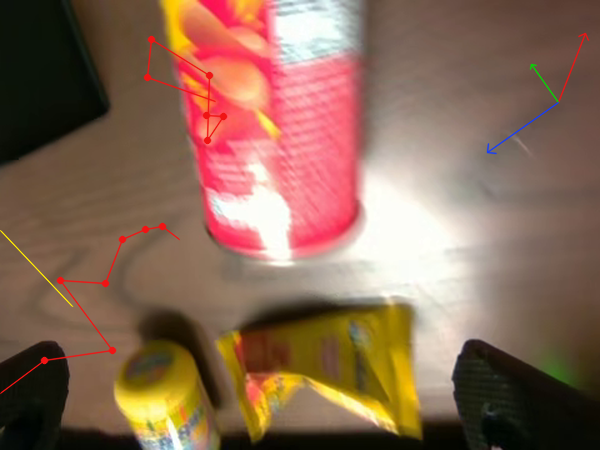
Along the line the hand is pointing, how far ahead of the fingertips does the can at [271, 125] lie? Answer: 2.1 inches
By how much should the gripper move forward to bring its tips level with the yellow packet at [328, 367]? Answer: 3.8 inches
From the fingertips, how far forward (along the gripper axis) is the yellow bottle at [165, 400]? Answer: 4.5 inches
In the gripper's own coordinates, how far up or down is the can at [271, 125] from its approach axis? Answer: 1.8 inches up
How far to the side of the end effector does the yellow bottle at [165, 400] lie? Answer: 2.3 inches to the left
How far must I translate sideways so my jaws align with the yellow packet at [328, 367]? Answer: 1.5 inches to the right
